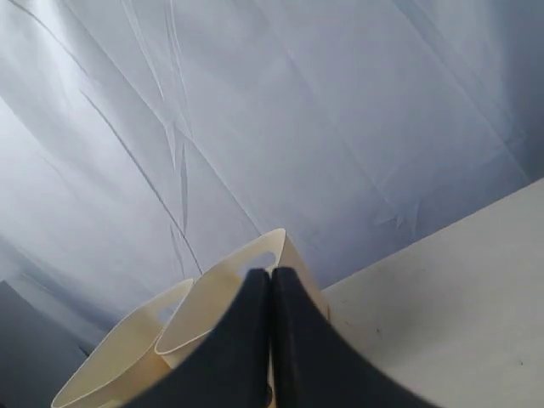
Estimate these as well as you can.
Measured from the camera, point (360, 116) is 753 millimeters away.
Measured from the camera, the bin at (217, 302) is 676 millimeters away.
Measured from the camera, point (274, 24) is 734 millimeters away.
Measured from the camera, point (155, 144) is 846 millimeters away.
